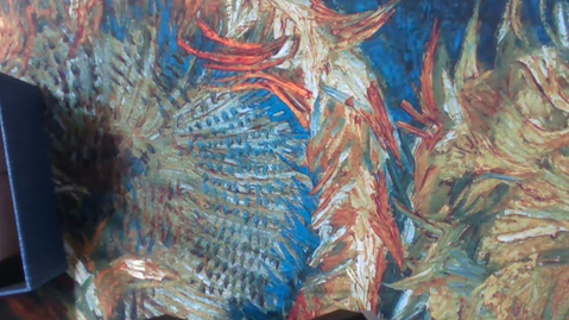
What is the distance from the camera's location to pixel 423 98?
1.427ft

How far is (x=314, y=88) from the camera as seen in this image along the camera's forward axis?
43.0cm

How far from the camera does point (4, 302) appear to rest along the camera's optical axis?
0.413 metres

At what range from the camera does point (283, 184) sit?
1.402 feet

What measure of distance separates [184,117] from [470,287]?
0.266 metres

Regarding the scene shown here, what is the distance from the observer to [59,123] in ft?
1.372

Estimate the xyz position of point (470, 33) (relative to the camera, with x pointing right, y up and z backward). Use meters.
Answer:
(0.149, 0.100, -0.438)

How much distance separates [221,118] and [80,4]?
0.467ft

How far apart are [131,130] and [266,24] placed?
13.6 cm

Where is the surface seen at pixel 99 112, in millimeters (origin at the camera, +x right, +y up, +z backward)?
(-147, 38, -420)

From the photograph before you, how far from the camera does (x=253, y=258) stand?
42.5 cm

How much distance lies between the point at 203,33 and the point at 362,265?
22.4 centimetres

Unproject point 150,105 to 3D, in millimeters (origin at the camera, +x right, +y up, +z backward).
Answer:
(-107, 43, -423)

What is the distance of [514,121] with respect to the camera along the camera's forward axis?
439 mm

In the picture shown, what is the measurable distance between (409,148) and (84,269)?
0.900 ft

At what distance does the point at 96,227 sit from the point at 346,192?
0.655ft

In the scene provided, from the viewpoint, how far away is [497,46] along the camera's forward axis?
43.9 cm

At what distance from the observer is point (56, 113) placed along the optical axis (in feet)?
1.372
